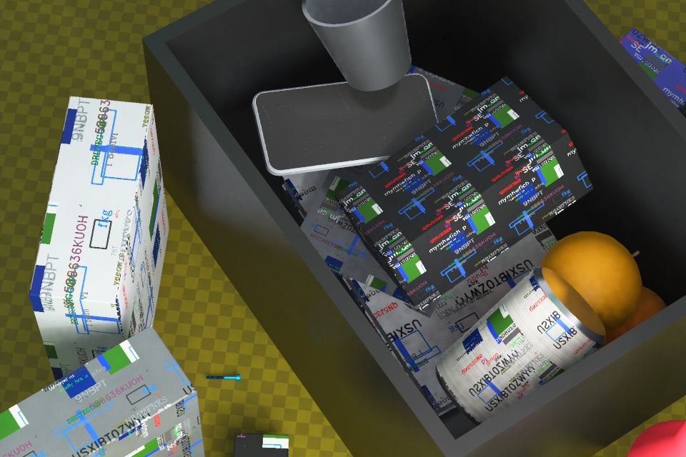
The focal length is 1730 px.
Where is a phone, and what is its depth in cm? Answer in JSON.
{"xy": [340, 123], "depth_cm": 134.7}
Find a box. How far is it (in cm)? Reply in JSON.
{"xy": [464, 191], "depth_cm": 127.5}
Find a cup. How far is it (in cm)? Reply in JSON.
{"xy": [363, 41], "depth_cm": 129.9}
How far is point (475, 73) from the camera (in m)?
1.534
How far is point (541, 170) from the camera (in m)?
1.280
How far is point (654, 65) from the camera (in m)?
1.524
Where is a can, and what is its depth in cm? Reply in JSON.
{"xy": [519, 345], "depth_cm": 123.5}
